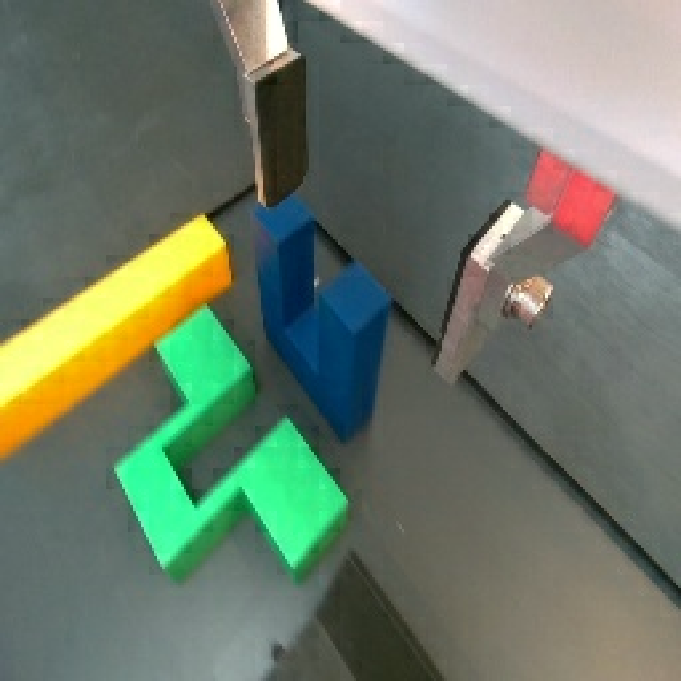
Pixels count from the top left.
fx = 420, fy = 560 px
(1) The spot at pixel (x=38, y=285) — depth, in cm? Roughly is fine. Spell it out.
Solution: Thirty-three centimetres.
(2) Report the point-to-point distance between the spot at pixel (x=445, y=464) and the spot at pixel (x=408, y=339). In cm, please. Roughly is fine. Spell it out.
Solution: Nine centimetres.
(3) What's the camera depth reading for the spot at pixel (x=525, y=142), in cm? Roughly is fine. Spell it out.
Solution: Thirty centimetres.
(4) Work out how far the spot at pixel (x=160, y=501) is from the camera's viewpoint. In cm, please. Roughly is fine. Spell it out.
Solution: Twenty-five centimetres.
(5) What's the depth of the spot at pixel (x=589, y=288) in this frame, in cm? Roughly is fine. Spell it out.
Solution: Twenty-nine centimetres.
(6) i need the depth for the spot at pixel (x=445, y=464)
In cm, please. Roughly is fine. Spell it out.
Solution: Thirty centimetres.
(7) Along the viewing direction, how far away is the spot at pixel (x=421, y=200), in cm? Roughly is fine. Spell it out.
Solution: Thirty-five centimetres.
